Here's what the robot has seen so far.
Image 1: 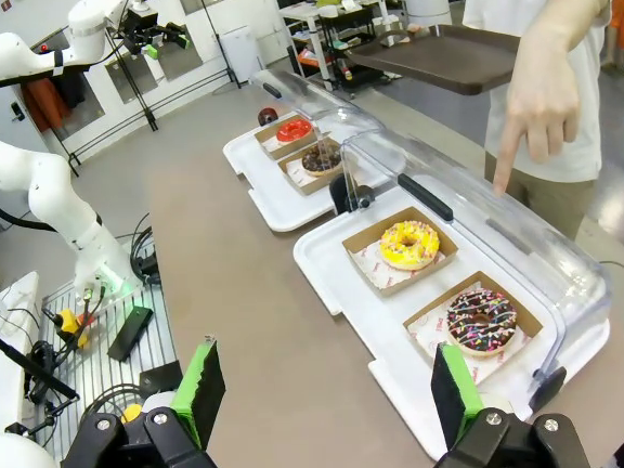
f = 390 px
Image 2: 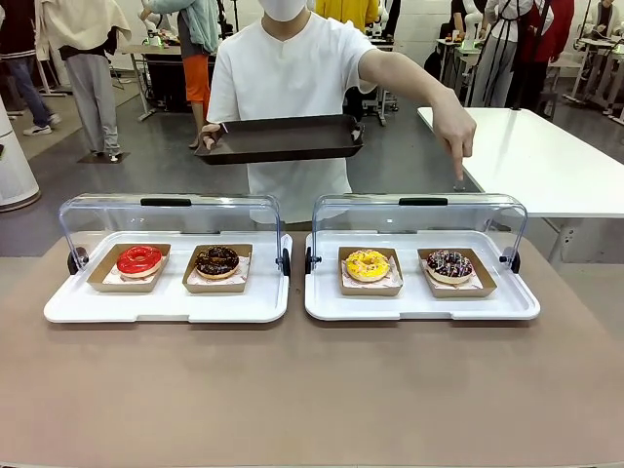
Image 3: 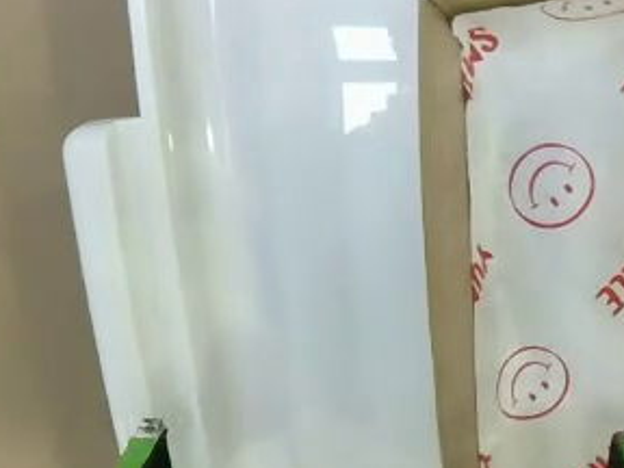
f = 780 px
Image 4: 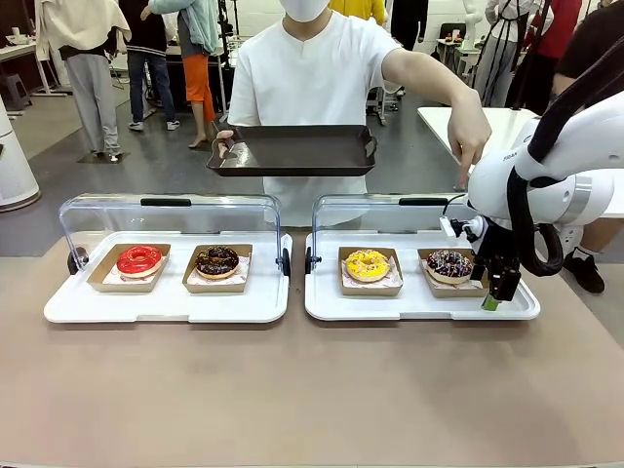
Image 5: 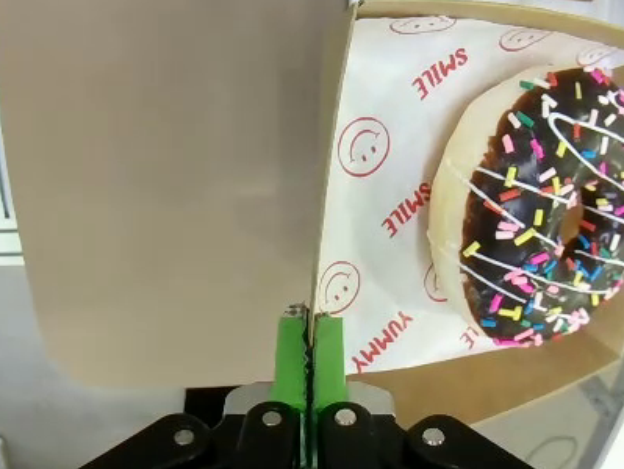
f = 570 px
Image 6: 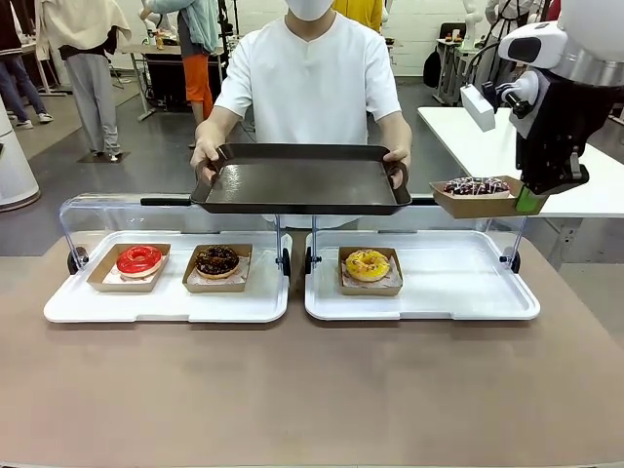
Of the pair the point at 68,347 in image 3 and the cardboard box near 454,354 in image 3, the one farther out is the point at 68,347 in image 3.
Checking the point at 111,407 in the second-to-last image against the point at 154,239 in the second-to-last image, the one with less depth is the point at 154,239 in the second-to-last image.
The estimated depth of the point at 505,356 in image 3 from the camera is 6.5 inches.
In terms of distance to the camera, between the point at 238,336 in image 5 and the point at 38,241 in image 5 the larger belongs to the point at 238,336 in image 5.
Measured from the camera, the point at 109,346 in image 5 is 19.5 inches away.
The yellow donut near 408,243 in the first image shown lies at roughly 24.6 inches from the camera.
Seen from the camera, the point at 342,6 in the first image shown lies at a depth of 107.1 inches.
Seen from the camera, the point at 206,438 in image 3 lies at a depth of 6.7 inches.
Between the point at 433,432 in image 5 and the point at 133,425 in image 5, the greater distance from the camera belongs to the point at 133,425 in image 5.
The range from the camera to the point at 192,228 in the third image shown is 6.2 inches.
